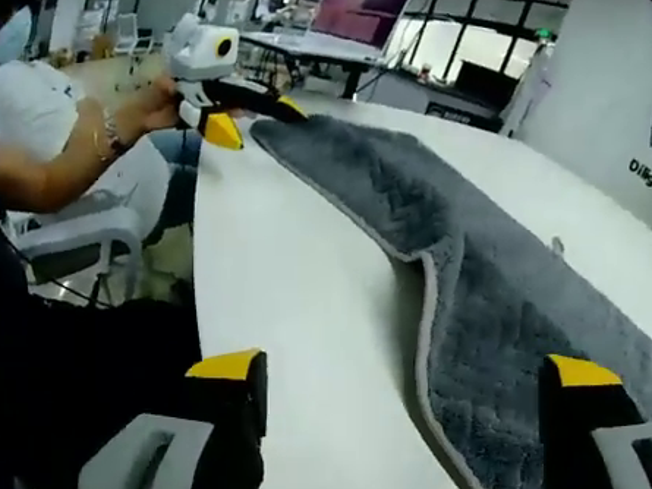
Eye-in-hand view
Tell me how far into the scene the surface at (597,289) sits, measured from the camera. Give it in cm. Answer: 25.2
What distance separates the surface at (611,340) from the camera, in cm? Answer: 17.8
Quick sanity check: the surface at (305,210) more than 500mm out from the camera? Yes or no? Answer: no
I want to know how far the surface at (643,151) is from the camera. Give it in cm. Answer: 139.5
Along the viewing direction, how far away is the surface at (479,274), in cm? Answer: 22.8
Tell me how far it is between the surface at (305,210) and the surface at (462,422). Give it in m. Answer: 0.211
